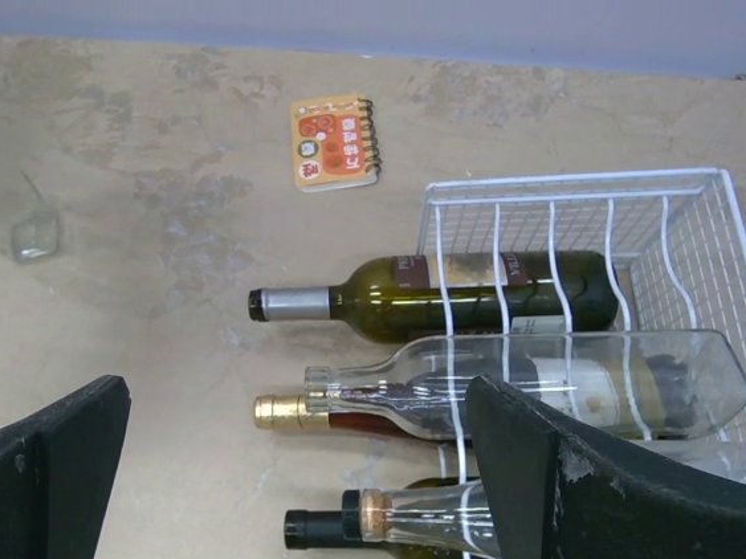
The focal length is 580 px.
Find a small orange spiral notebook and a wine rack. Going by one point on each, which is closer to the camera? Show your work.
Small orange spiral notebook: pixel (335, 158), depth: about 58.2 cm
Wine rack: pixel (656, 217), depth: about 43.3 cm
Depths: 43.3 < 58.2
Closer: wine rack
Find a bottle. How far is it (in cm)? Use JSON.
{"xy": [652, 384], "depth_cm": 37.5}
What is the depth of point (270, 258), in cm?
56.2
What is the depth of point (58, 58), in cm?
67.9
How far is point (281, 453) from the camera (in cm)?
49.9
